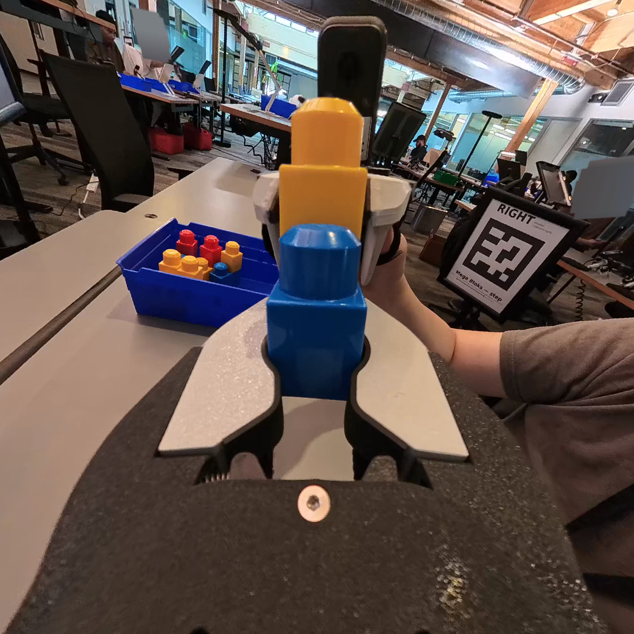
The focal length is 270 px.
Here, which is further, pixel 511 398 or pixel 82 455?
pixel 511 398

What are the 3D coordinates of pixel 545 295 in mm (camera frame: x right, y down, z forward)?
(2083, -195, 2430)

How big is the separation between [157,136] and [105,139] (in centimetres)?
350.1

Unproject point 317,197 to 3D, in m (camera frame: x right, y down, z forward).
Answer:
(0.000, -0.044, 0.099)

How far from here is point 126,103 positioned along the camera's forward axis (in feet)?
4.026

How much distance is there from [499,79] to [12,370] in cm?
734.8

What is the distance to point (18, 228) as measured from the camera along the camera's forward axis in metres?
1.556

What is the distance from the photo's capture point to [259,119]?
1.587 metres

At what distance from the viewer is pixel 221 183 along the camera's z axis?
1277 mm

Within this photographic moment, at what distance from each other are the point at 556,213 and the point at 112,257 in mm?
1008

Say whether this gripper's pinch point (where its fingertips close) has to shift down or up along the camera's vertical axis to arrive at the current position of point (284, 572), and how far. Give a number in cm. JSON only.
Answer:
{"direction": "down", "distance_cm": 4.8}

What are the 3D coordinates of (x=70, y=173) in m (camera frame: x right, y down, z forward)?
(-2.294, -1.335, 2.475)

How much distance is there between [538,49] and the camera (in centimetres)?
433.0

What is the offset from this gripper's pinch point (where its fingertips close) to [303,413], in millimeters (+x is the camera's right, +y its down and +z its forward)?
(-18, 150, 248)

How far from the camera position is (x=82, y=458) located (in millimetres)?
280

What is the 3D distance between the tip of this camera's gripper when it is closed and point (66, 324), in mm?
467

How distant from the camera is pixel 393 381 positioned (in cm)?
8.1

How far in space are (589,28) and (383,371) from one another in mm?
7569

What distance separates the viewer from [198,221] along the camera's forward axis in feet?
2.886

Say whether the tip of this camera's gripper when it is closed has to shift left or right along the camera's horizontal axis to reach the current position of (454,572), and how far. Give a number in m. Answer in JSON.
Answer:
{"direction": "right", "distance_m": 0.022}

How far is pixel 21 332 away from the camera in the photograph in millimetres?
373

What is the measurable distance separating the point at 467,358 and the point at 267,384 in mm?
430

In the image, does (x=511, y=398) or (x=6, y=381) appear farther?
(x=511, y=398)

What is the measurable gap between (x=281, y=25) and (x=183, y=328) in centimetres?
708.0

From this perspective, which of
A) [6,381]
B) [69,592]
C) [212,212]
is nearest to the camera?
[69,592]

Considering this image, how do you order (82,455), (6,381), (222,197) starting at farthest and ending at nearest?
(222,197)
(6,381)
(82,455)
